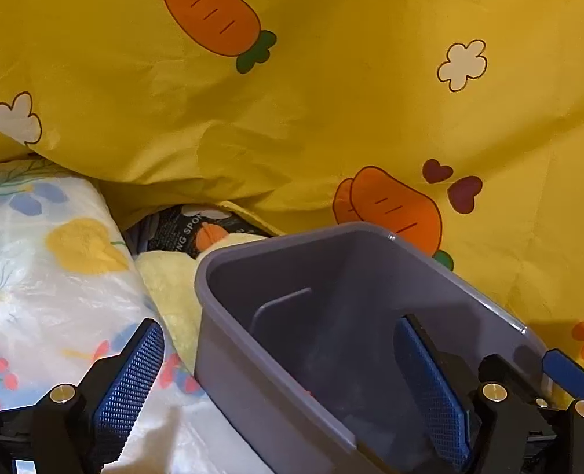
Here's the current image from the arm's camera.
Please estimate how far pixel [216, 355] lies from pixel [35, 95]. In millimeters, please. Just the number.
292
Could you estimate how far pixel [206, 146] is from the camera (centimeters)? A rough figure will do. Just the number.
46
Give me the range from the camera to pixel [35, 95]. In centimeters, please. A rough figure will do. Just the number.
25
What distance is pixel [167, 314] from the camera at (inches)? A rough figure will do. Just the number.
13
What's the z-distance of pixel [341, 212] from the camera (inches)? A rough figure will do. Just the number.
19
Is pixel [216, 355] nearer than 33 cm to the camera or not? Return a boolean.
true
